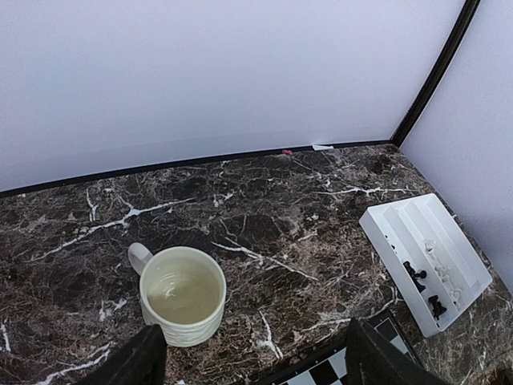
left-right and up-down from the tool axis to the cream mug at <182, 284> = 8.7 cm left, 14.6 cm down
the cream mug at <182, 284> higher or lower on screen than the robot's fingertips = higher
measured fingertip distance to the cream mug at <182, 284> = 25.2 cm
